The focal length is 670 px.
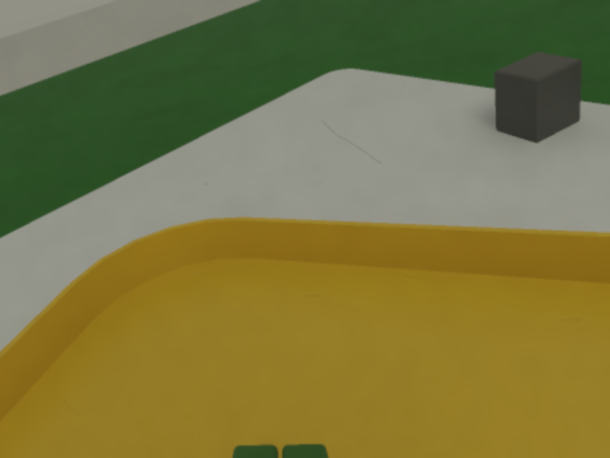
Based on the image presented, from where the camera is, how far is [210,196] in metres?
0.350

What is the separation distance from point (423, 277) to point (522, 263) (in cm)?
3.6

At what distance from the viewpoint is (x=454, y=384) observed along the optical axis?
20.6 centimetres

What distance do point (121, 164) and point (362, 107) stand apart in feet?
0.507

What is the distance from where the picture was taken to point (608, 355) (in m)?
0.205

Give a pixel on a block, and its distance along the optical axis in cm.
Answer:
(538, 96), 32.2 cm

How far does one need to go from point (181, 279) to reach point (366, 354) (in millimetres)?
96

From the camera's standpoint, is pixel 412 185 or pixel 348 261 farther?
pixel 412 185

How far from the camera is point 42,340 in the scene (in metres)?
0.242

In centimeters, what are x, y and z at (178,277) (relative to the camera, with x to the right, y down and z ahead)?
(-5.4, 2.1, 28.3)

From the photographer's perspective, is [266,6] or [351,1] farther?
[266,6]

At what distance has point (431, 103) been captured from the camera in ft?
1.321

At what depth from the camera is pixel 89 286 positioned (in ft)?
0.865

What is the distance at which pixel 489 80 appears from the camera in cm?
42.1

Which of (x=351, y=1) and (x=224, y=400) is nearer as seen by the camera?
(x=224, y=400)

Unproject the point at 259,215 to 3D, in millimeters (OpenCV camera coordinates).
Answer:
(-22, -6, 323)

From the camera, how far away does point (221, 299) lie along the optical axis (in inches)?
10.40

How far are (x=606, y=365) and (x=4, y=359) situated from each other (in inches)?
7.67
